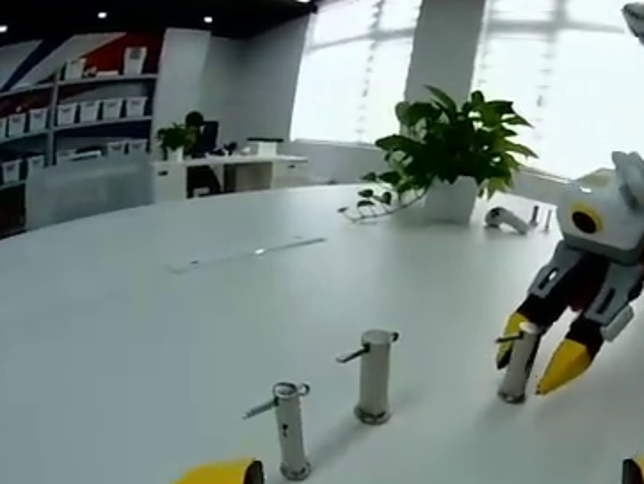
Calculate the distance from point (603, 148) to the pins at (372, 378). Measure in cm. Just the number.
251.8

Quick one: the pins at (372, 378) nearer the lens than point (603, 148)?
Yes

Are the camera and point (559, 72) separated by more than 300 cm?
No

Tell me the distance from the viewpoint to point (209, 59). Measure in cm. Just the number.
496.1

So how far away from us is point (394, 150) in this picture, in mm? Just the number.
897

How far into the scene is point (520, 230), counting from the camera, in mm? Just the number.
920

